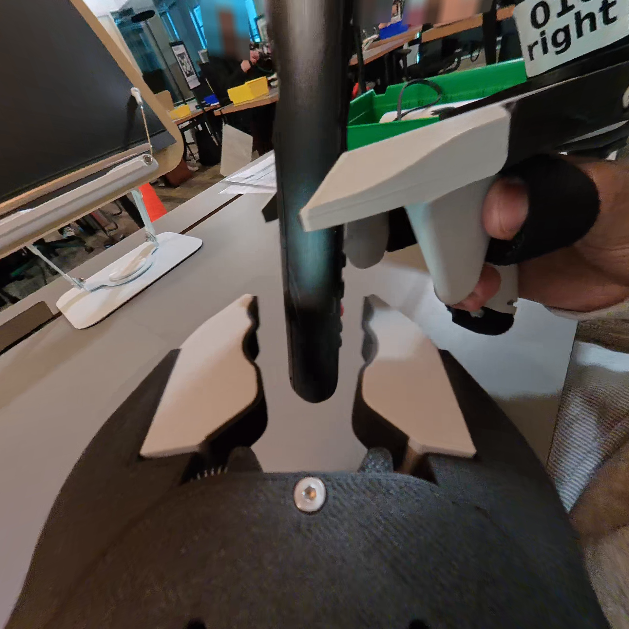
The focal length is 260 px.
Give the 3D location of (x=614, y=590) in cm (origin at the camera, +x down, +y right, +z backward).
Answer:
(12.1, 13.1, -11.5)

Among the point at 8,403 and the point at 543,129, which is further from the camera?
the point at 8,403

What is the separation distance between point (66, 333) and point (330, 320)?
452 mm

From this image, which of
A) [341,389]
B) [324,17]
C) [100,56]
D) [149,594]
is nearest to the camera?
[149,594]

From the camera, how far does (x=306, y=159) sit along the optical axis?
0.076m

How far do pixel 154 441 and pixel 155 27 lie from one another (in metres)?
7.386

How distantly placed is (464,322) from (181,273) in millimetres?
394

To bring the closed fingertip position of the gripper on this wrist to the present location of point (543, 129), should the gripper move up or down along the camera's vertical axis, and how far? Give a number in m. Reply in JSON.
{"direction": "up", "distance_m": 0.039}

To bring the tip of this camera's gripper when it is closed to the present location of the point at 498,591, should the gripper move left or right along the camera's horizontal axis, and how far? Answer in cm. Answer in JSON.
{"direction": "right", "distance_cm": 2.9}

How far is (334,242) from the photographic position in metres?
0.087

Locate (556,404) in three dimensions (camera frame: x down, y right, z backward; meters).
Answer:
(0.056, 0.149, -0.163)

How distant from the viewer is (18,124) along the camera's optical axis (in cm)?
28.5

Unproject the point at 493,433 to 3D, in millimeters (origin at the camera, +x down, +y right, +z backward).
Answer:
(29, 44, -64)

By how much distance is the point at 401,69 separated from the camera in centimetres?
339.5

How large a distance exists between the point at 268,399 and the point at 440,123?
0.204m

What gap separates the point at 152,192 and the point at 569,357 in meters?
3.332

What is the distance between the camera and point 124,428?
6.6cm

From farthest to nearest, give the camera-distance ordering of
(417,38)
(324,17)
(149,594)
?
(417,38), (324,17), (149,594)

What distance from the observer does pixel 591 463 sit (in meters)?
0.145

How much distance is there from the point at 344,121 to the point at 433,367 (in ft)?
0.253

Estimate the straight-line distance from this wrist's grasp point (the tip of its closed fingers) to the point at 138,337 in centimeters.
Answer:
28.1

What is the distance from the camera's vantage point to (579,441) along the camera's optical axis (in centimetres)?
15.1

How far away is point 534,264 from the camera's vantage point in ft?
0.448

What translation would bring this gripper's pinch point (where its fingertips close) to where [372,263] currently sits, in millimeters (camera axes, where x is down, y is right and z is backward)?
(-21, 36, -14)

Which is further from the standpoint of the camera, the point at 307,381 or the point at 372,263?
the point at 372,263

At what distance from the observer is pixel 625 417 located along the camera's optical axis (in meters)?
0.154

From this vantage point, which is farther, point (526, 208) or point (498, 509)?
point (526, 208)
